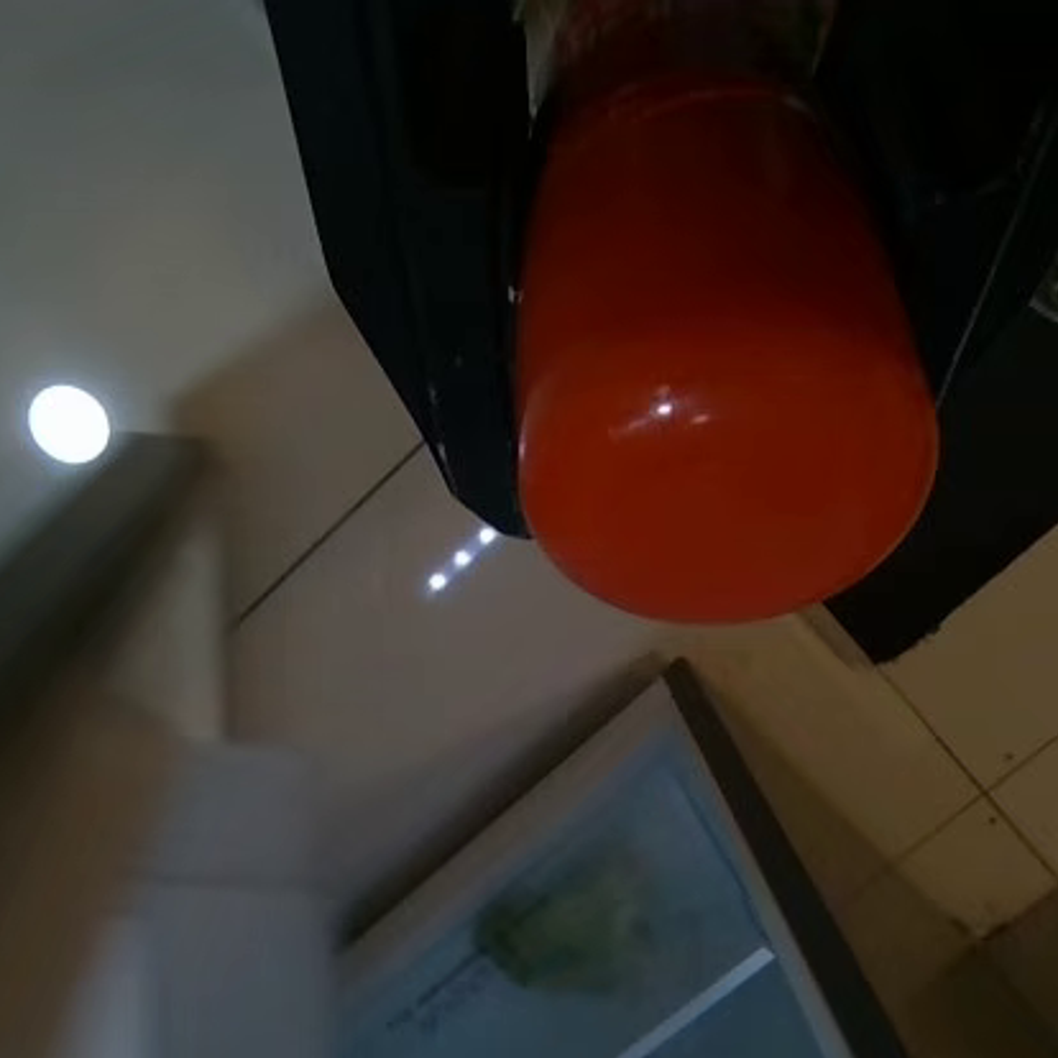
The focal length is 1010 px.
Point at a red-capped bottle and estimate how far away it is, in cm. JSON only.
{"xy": [721, 382], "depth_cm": 5.7}
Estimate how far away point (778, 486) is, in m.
0.060
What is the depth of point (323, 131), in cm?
6.3
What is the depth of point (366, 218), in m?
0.067
